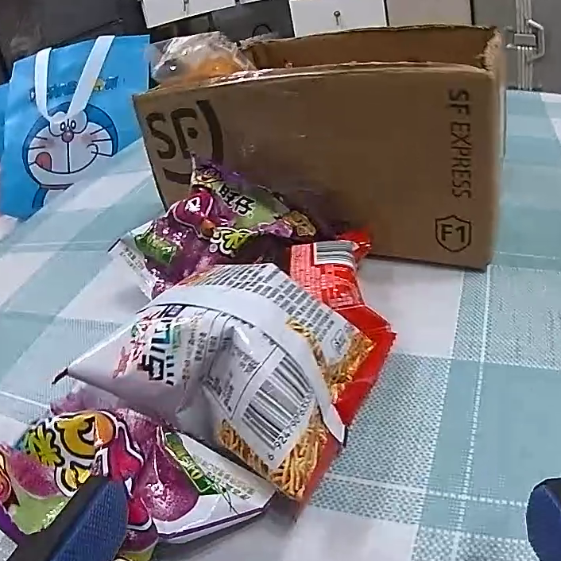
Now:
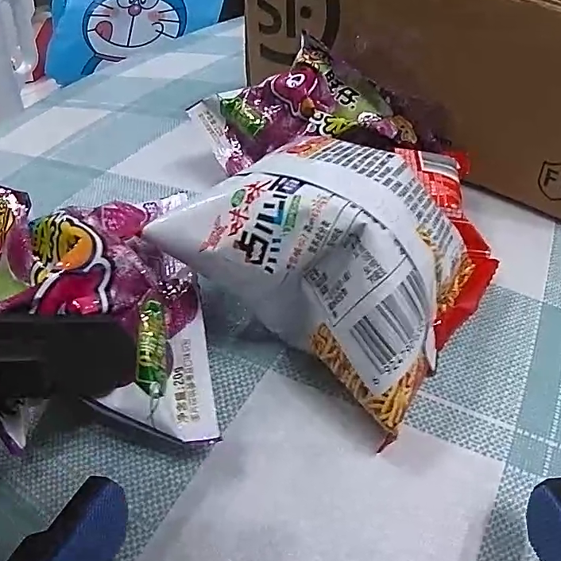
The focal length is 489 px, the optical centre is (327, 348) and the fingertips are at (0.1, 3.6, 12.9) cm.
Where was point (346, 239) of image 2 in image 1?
[223, 344]
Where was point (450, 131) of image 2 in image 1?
[346, 212]
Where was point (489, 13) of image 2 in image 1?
[345, 93]
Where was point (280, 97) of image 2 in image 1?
[183, 223]
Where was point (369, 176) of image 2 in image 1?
[242, 288]
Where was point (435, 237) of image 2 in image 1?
[309, 325]
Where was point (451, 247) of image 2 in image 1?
[333, 330]
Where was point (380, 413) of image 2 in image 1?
[282, 484]
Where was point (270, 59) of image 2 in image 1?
[176, 181]
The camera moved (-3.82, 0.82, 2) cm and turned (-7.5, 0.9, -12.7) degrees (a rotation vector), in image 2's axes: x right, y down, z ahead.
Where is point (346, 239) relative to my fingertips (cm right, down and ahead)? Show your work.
Match in image 1: (223, 344)
Lens distortion: small
Corrected for the turn = (223, 344) rotated by (7.5, -0.9, 12.7) degrees = (224, 256)
Parallax in x = 224 − 346 = -122 px
Pixels from centre = 224 − 327 = -103 px
Depth = (focal length × move right − pixels from centre × move ahead) ÷ parallax = (489 × (-3.82) − (-103) × 2) ÷ (-122) = (-1867.98 − (-206)) ÷ (-122) = -1661.98 ÷ (-122) = 13.6 cm
Right of the camera = (x − centre x) × depth ÷ focal length = (346 − 327) × 13.6 ÷ 489 = 0.5 cm
Down from the camera = (y − centre y) × depth ÷ focal length = (239 − 348) × 13.6 ÷ 489 = -3.0 cm
From the fingertips = (right, down, depth) − fingertips = (0.5, -3.0, 13.6) − (0.1, 3.6, 12.9) = (0.4, -6.6, 0.7) cm
Between the fingers? no
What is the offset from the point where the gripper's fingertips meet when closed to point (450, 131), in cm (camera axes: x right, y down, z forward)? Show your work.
Match in image 1: (346, 212)
Lens distortion: too large to triangulate
Depth by eye ≈ 22.7 cm
Right of the camera ≈ 6.3 cm
Down from the camera ≈ -11.1 cm
From the fingertips = (right, down, depth) − fingertips = (6.3, -11.1, 22.7) − (0.1, 3.6, 12.9) = (6.2, -14.7, 9.8) cm
Between the fingers? no
